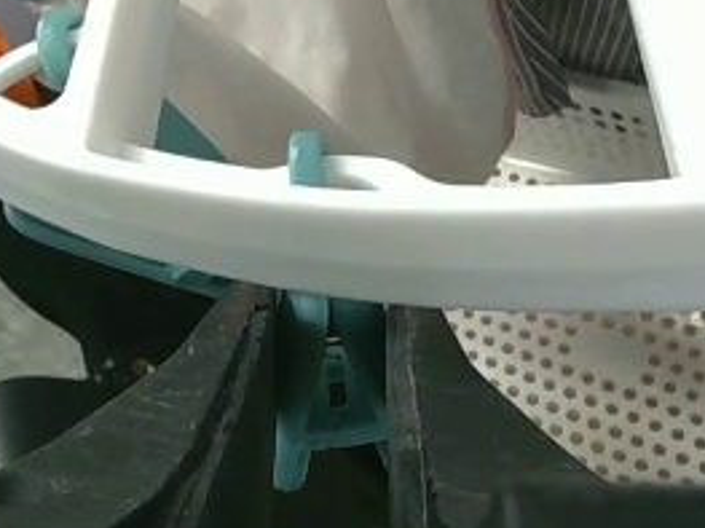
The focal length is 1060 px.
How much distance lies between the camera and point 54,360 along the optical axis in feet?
2.384

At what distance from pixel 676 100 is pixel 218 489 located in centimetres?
6.8

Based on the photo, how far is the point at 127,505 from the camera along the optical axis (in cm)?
7.1

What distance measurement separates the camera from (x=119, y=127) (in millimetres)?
131

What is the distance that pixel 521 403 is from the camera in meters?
0.587

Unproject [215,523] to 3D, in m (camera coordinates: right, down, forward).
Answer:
(-0.010, 0.019, 0.079)

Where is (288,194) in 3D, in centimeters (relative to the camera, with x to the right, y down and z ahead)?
(-0.7, -0.8, 11.4)

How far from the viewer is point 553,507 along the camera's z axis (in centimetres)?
3.4

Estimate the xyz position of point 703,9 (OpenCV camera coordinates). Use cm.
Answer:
(4.1, -3.0, 11.9)

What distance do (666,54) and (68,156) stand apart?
0.233ft

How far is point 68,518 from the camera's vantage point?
2.70 inches

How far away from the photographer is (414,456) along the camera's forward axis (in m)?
0.089

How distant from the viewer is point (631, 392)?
565mm

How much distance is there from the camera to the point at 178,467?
8.1cm
